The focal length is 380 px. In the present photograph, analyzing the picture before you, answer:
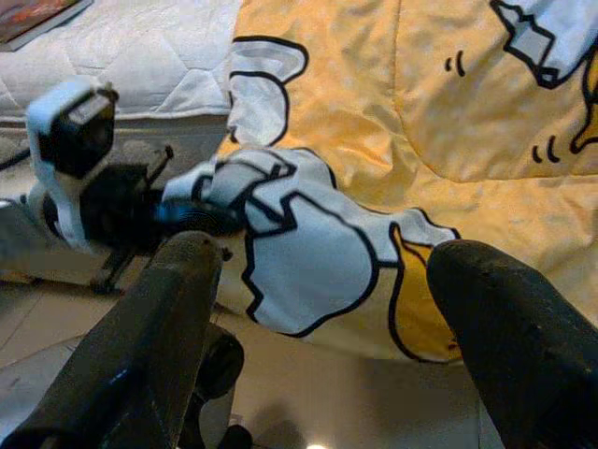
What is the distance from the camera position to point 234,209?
0.803ft

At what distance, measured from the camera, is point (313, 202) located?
10.05 inches

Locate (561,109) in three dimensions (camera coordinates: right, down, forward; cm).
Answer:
(24.3, -10.3, 34.6)

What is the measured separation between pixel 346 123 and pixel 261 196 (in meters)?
0.20

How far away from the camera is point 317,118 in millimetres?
410

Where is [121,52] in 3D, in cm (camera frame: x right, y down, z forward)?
(-23.6, -22.7, 50.7)

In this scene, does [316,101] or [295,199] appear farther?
[316,101]

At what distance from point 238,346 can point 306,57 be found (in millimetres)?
379

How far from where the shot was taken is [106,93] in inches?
9.03

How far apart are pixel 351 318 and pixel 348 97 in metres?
0.23

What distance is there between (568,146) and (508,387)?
377 mm

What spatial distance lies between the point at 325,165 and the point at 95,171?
6.36 inches

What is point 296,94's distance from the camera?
1.337ft

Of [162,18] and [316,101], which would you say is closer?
[316,101]

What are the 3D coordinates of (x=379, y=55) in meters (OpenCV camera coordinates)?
(0.083, -0.165, 0.375)

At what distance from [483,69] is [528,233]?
0.16 m

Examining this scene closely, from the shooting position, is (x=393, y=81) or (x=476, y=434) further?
(x=476, y=434)

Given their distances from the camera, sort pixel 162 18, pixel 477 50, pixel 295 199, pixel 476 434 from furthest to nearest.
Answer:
pixel 476 434 → pixel 162 18 → pixel 477 50 → pixel 295 199

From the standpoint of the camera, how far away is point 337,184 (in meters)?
0.39

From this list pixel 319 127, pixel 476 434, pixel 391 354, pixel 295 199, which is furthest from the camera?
pixel 476 434

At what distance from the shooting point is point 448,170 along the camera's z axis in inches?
16.03

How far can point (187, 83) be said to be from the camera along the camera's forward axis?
46.3cm

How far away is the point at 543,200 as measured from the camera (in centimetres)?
38.5
